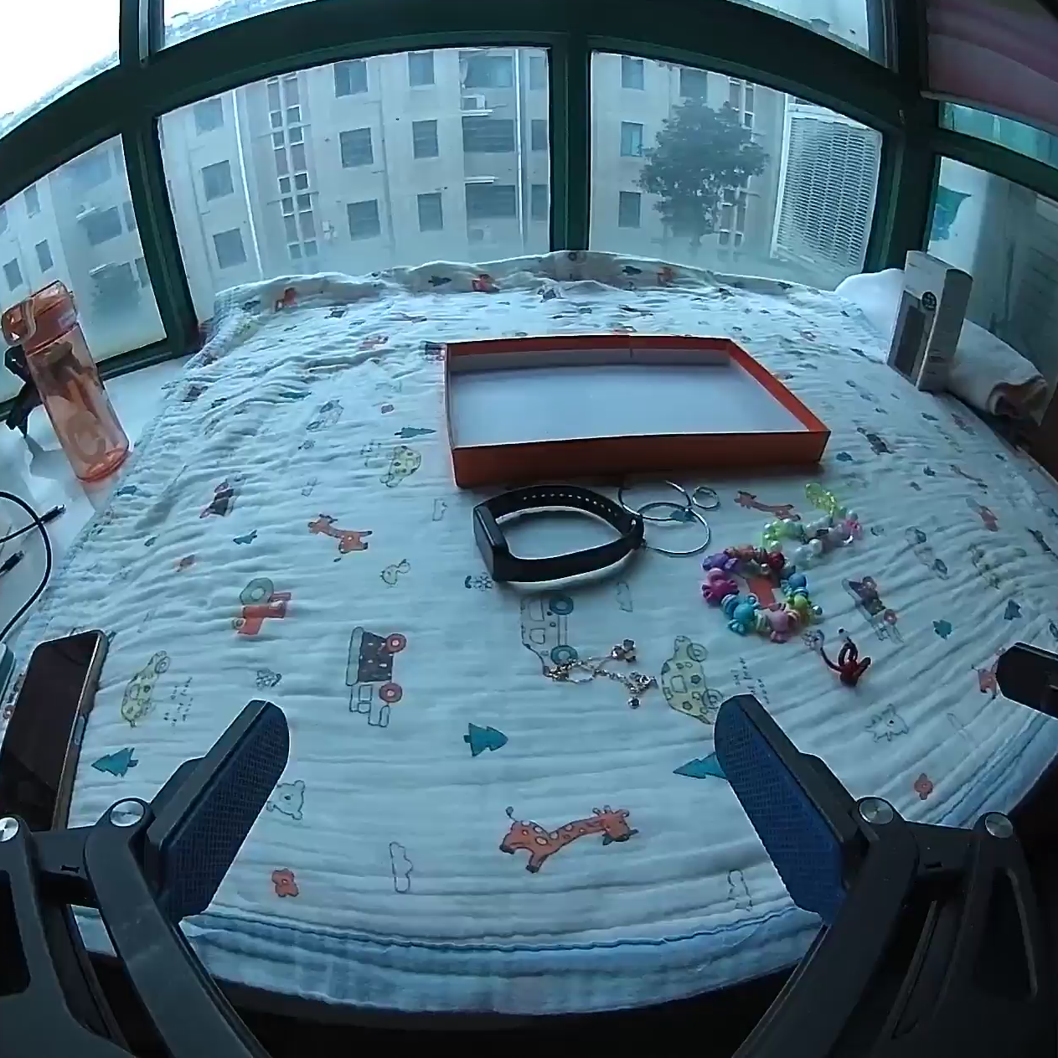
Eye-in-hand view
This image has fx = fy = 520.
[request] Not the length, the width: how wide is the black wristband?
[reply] 9.7 cm
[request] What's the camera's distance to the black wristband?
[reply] 27.2 cm
